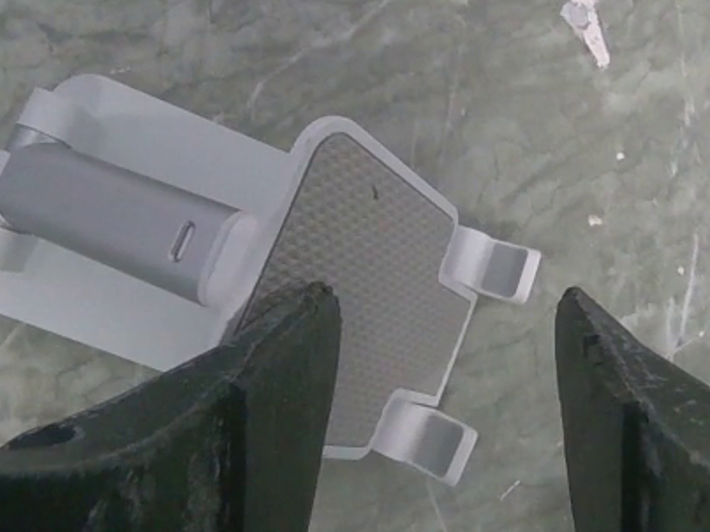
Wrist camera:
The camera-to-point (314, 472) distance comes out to 0.13 m.
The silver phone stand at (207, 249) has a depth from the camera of 0.14 m.
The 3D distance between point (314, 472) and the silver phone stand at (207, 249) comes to 0.04 m.
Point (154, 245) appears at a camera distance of 0.15 m.
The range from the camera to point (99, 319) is 0.19 m.
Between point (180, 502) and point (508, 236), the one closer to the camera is point (180, 502).
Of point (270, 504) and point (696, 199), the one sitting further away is point (696, 199).
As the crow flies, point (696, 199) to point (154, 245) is 0.17 m.
